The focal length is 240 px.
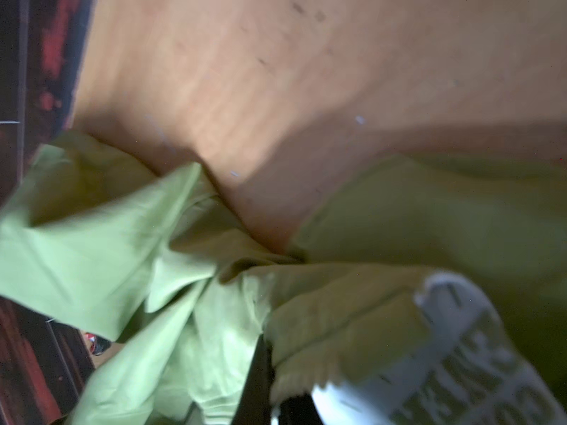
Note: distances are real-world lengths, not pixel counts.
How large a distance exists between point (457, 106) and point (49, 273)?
0.248 m

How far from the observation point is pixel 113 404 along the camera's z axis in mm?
194

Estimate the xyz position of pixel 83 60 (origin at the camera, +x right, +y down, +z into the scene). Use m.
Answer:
(-0.232, -0.164, 0.262)

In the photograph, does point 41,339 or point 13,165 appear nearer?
point 13,165

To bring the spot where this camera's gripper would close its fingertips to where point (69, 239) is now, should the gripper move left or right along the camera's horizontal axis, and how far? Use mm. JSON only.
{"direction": "left", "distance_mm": 131}

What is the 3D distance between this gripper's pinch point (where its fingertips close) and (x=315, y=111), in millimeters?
110

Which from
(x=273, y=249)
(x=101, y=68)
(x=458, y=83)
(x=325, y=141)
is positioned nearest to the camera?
(x=458, y=83)

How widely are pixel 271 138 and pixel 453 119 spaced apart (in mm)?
91

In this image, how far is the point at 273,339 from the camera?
3.35 inches

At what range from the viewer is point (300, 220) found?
0.492 feet

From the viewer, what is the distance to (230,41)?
0.149 m

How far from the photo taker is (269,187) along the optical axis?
158 mm

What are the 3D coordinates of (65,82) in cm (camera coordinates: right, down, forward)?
(-29.7, -16.5, 30.7)

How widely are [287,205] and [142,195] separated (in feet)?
0.323

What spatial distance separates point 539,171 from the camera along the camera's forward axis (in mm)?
91

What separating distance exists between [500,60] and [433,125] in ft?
0.089

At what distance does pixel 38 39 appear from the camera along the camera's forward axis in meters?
0.250

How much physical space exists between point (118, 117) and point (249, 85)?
0.601ft

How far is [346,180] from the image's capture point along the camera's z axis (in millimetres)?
128

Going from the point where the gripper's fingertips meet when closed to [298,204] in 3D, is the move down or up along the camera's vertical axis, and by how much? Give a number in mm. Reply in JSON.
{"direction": "up", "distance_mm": 54}

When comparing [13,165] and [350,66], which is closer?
[350,66]

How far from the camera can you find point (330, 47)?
119 mm

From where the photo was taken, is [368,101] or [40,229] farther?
[40,229]

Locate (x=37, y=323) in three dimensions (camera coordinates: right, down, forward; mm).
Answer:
(-626, 264, 574)

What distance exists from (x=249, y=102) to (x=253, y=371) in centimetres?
13.8

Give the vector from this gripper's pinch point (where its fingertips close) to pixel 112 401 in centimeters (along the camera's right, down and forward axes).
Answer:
(-13.9, 9.9, 9.9)

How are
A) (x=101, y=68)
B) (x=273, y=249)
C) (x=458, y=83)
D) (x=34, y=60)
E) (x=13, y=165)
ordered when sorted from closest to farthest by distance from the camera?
(x=458, y=83), (x=273, y=249), (x=101, y=68), (x=34, y=60), (x=13, y=165)
